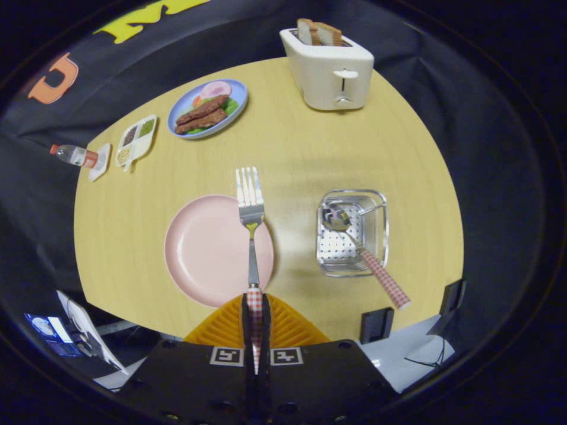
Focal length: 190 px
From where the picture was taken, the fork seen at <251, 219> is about 15.3 cm away.
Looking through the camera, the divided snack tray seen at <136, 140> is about 35.1 cm away.
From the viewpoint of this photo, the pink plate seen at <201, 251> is 29.6 cm away.
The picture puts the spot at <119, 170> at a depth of 37.0 cm.
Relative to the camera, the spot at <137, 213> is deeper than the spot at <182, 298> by 4.7 cm.
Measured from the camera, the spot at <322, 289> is 26.5 cm away.
